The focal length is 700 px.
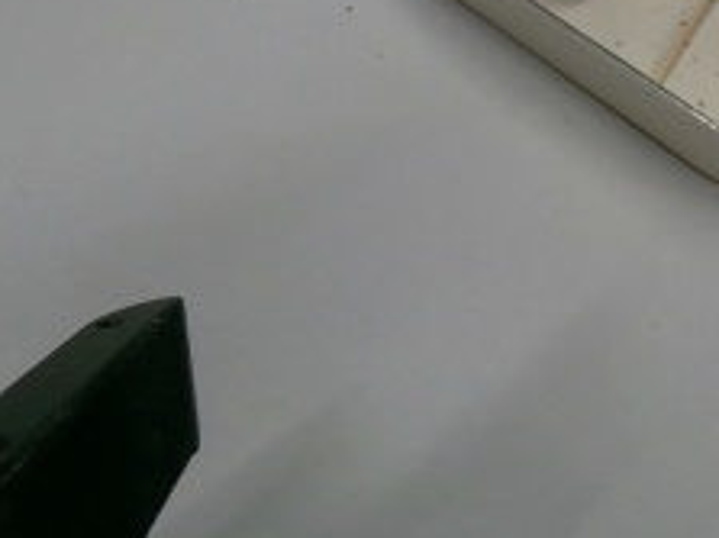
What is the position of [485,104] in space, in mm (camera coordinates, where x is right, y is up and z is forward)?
(33, 43, 181)

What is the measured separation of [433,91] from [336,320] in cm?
7.4

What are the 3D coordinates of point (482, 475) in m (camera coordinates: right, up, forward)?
(0.022, -0.037, 0.124)

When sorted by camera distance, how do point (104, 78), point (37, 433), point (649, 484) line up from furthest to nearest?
point (104, 78) > point (649, 484) > point (37, 433)

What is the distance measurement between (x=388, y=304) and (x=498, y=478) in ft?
0.137

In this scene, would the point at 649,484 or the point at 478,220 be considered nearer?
the point at 649,484

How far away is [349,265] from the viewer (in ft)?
0.494

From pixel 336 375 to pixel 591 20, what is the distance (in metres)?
0.132

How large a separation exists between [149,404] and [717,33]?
0.626 ft

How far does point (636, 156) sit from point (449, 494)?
0.327 ft

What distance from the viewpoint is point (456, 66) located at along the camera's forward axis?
0.622ft

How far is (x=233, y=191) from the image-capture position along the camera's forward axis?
0.532 ft

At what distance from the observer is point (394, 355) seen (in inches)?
5.43

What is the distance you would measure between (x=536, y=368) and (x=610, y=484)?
2.6 centimetres

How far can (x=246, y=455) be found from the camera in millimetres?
126

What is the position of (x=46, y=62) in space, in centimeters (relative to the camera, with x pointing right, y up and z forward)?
(-7.9, 5.2, 18.7)

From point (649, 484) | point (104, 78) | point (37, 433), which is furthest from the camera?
point (104, 78)

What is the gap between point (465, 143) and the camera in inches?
6.79

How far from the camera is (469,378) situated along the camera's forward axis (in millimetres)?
135

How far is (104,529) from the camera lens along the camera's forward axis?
0.244 feet

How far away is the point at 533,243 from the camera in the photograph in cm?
15.4

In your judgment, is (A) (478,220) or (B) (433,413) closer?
(B) (433,413)

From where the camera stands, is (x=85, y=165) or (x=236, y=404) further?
(x=85, y=165)
